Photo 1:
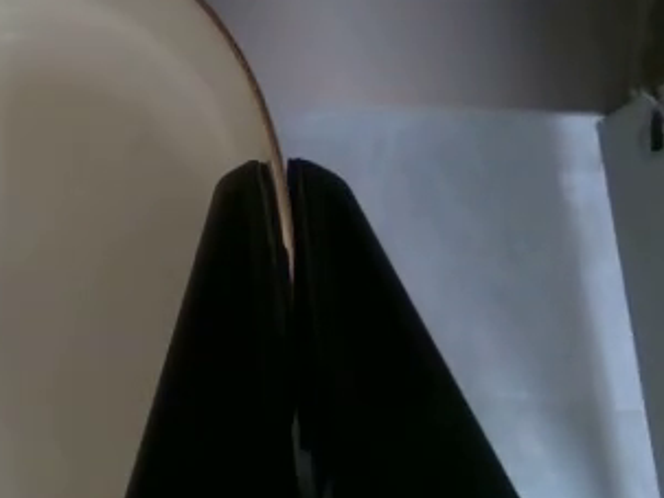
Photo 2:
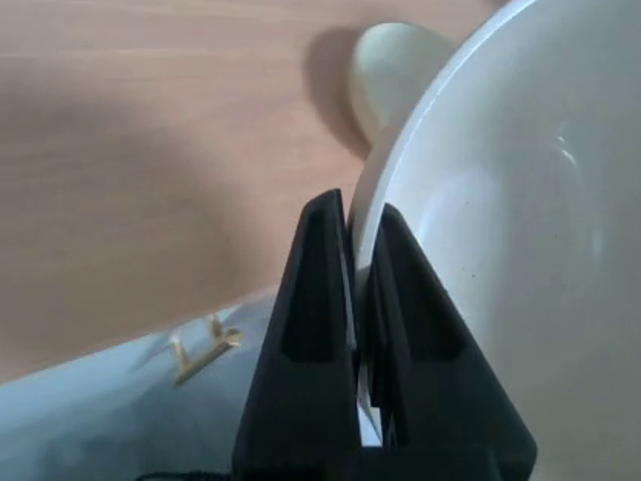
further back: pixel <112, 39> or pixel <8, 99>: Pixel <112, 39>.
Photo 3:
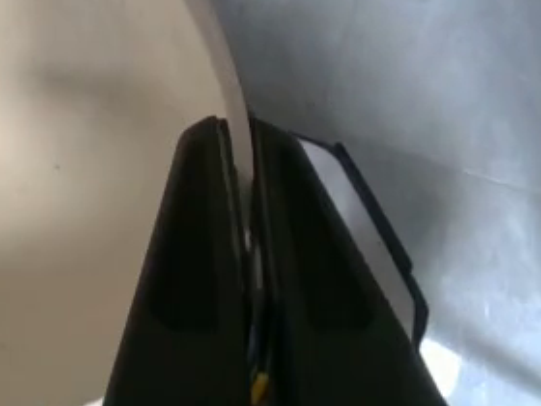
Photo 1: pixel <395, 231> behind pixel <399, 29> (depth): 120 millimetres.
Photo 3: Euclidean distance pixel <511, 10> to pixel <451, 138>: 149 millimetres.
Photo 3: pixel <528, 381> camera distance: 756 millimetres.
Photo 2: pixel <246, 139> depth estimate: 301 millimetres.
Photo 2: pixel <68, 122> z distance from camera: 249 millimetres.
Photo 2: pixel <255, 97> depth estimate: 316 millimetres.
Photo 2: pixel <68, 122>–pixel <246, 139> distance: 98 millimetres.
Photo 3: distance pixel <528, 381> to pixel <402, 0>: 445 millimetres.
